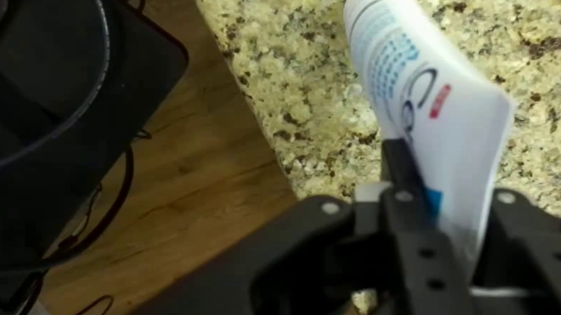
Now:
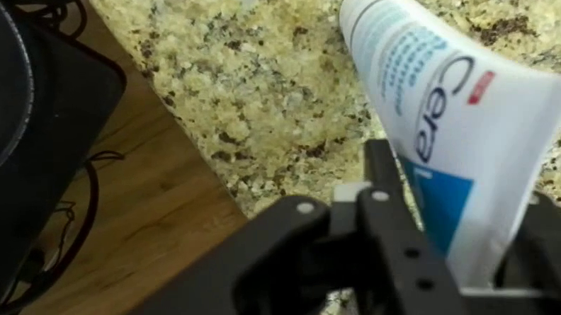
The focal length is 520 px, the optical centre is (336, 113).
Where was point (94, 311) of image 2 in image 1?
[100, 284]
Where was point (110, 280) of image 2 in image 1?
[120, 256]
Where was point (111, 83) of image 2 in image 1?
[175, 60]
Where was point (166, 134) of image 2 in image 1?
[190, 119]
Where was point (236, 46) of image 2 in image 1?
[310, 37]
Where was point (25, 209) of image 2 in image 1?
[81, 170]
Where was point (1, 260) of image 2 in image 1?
[52, 215]
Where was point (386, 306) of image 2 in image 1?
on the gripper
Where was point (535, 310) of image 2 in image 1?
on the gripper
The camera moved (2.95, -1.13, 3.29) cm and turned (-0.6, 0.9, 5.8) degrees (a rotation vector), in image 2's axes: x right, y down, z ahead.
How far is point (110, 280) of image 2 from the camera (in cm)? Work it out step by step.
In image 1: (120, 256)
Lens distortion: small
With the camera's turn undone = (120, 256) rotated by (0.6, -0.9, -5.8) degrees = (126, 273)
Shift in x = 126 - 110 = 16 px
Pixels from centre = 126 - 336 = -210 px
Depth = (focal length * move right - pixels from centre * move ahead) / shift = (520 * 2.95 - (-210) * 3.29) / 16 = (1534 - (-690.9)) / 16 = 2224.9 / 16 = 139.1 cm
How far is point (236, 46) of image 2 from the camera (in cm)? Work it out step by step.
In image 1: (310, 37)
Lens distortion: small
With the camera's turn undone = (310, 37) rotated by (0.6, -0.9, -5.8) degrees = (294, 35)
Shift in x = 294 - 236 = 58 px
Pixels from centre = 294 - 336 = -42 px
Depth = (focal length * move right - pixels from centre * move ahead) / shift = (520 * 2.95 - (-42) * 3.29) / 58 = (1534 - (-138.18)) / 58 = 1672.18 / 58 = 28.8 cm
